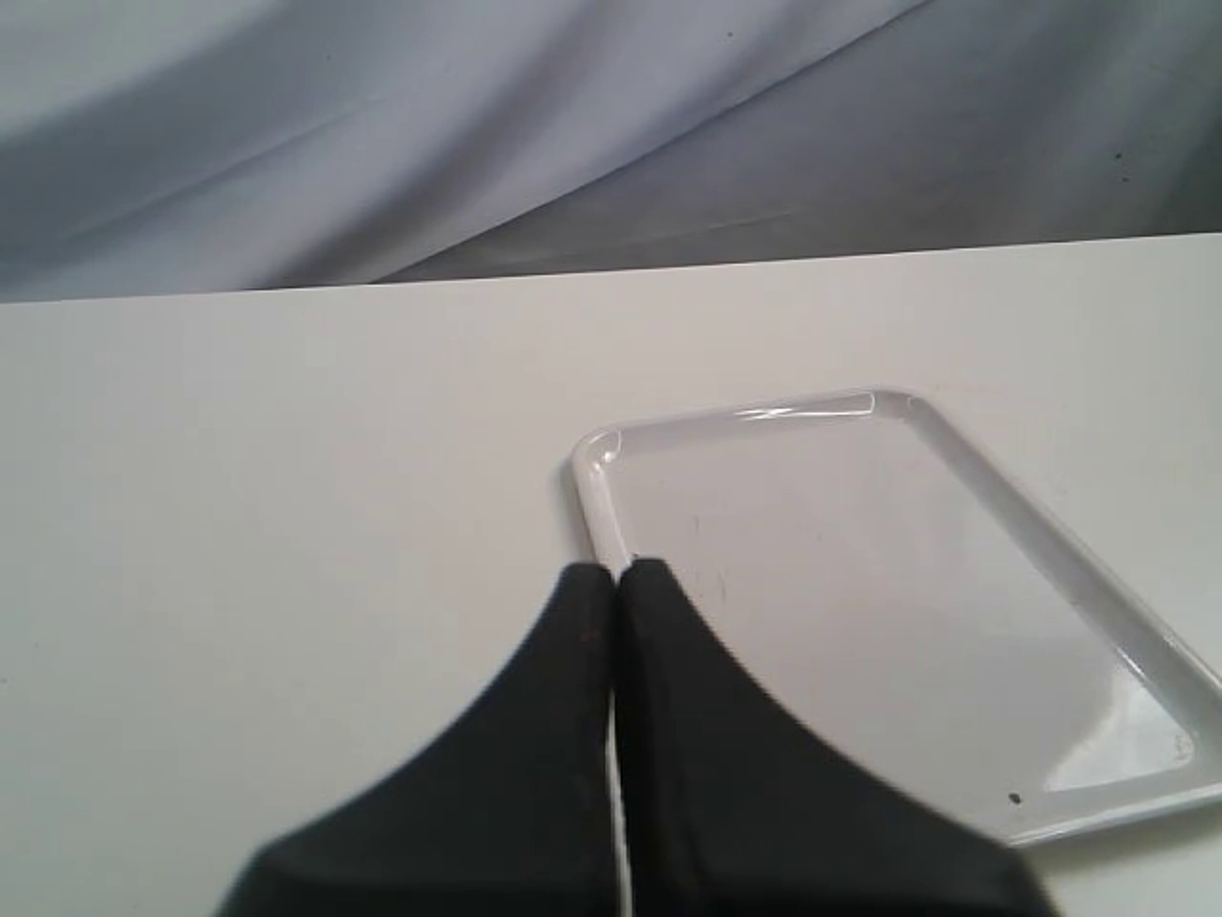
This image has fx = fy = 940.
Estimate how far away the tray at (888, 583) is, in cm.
39.4
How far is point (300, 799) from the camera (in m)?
0.311
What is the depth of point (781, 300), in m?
0.623
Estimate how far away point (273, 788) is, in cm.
31.6
